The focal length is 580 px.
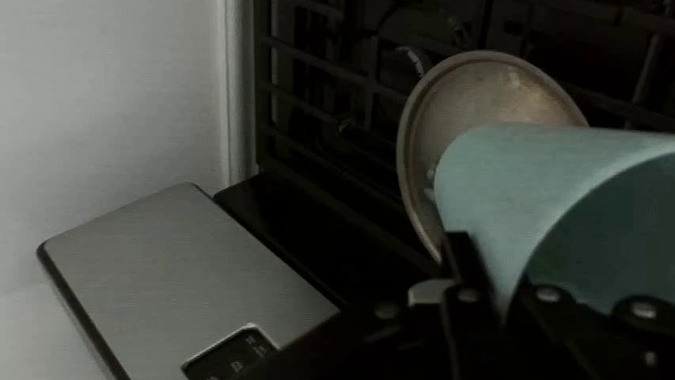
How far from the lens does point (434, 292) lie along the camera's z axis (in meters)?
0.136

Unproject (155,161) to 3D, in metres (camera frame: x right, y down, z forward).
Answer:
(-0.233, -0.036, 0.761)

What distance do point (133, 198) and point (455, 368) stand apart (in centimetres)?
72.0

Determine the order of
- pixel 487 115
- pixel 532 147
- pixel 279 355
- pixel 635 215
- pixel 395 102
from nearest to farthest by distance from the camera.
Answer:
pixel 279 355, pixel 532 147, pixel 635 215, pixel 487 115, pixel 395 102

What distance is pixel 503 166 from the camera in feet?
0.552

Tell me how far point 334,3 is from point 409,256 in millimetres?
262

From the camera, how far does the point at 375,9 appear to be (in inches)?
21.30

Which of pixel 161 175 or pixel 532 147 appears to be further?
pixel 161 175

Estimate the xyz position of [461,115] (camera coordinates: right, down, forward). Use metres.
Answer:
(0.097, -0.058, 0.450)

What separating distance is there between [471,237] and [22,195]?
63.5 centimetres

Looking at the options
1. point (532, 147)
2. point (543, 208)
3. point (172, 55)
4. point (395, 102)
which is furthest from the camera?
point (172, 55)

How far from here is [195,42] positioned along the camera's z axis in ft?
2.435

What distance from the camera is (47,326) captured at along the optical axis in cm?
66.0

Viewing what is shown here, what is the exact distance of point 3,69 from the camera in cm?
60.5

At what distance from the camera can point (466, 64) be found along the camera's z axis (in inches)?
17.12

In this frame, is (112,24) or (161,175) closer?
(112,24)

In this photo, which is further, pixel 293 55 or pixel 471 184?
pixel 293 55

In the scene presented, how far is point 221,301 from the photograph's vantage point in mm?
518

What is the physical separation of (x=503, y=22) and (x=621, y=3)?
0.088m

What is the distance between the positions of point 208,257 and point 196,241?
0.031 meters

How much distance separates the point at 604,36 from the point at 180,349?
0.387 meters

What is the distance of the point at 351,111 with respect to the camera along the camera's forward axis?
604 mm

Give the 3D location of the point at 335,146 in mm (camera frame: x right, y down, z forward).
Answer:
(-2, -48, 647)
